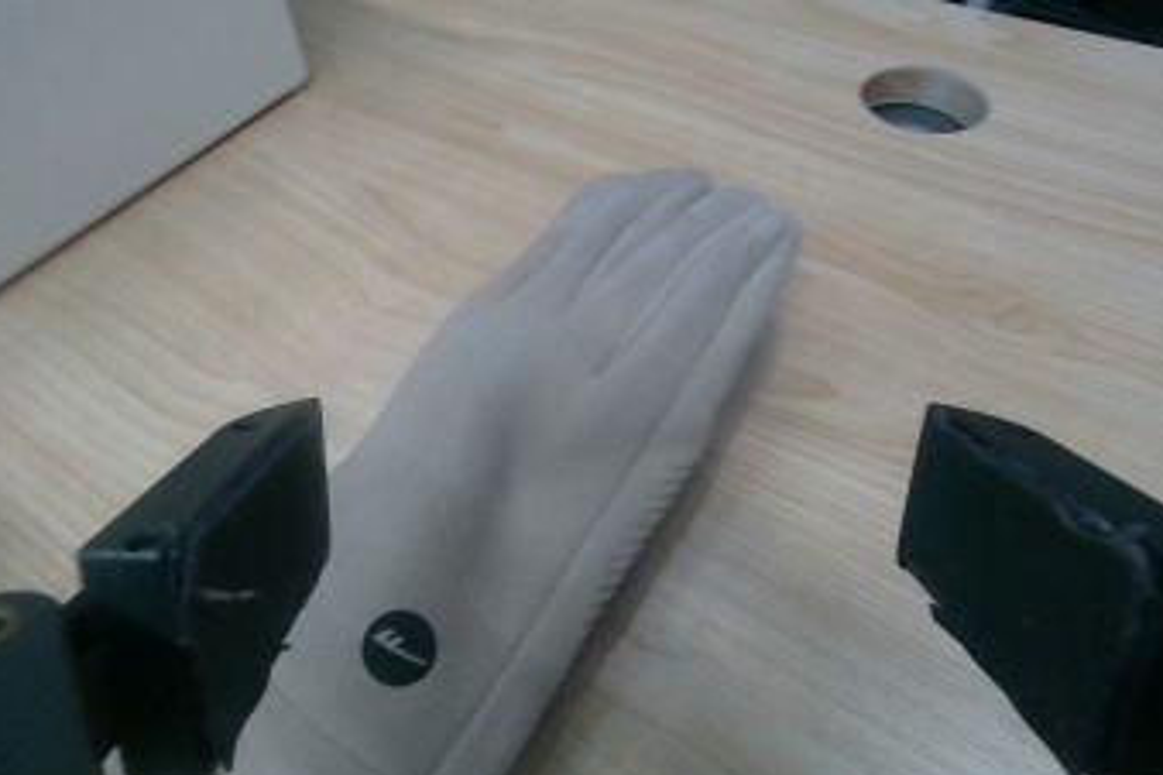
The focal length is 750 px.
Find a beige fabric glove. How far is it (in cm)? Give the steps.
Position in the image: (502, 488)
Edge pixels: (367, 433), (616, 584)
Apparent span = sqrt((616 - 367)^2 + (584 - 433)^2) = 291 px
Real span ≈ 7.1 cm
Depth = focal length * real span / apparent span = 750 * 7.1 / 291 = 18.3 cm
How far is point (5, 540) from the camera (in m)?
0.206
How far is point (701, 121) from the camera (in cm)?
30.6
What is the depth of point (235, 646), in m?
0.074
